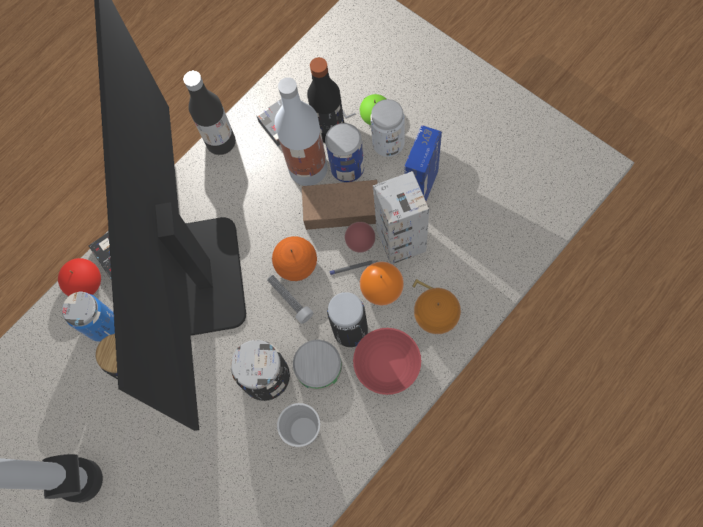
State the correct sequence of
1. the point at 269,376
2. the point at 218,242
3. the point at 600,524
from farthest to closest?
the point at 600,524 > the point at 218,242 > the point at 269,376

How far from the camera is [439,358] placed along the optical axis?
4.735 ft

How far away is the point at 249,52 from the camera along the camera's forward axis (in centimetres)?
252.5

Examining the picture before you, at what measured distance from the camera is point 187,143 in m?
2.433

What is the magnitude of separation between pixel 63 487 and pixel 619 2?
6.929 ft

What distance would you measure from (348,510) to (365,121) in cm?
102.5

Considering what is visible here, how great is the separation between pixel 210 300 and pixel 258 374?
0.220 meters

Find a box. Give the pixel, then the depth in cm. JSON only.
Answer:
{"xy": [401, 217], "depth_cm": 131.7}

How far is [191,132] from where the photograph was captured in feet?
8.022

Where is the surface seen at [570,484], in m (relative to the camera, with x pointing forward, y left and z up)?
(2.048, -0.553, -0.557)

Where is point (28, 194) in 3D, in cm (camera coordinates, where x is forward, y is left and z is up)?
(240.9, 95.7, 20.5)

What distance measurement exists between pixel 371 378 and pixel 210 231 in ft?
1.361

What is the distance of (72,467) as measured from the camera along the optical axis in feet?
4.306

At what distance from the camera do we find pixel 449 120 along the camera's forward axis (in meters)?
1.597

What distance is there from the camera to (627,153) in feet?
7.663

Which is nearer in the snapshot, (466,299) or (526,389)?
(466,299)

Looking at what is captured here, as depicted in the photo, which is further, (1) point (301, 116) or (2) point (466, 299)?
(2) point (466, 299)

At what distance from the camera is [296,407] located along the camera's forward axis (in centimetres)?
136.6
